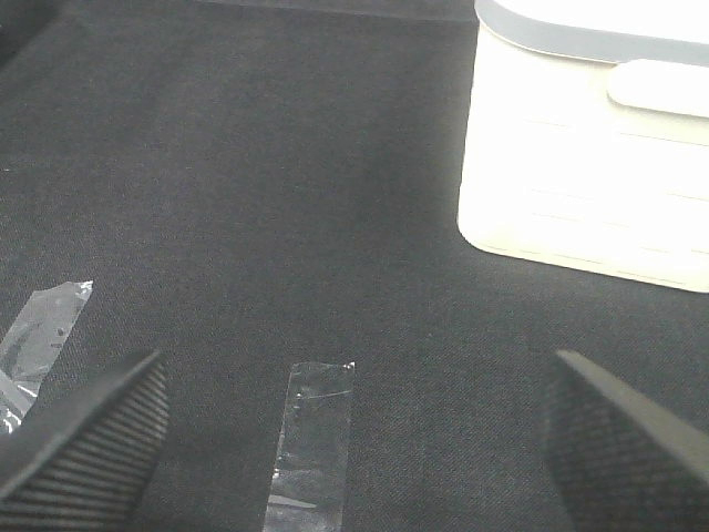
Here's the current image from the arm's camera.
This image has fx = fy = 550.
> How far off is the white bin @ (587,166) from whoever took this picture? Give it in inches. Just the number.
13.8
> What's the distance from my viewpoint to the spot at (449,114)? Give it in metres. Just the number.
0.572
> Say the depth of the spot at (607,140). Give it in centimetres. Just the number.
33.0
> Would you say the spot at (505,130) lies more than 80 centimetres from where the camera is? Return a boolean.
false
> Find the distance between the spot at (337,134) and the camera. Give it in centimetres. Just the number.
55.0
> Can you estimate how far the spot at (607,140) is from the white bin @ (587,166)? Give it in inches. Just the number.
1.0
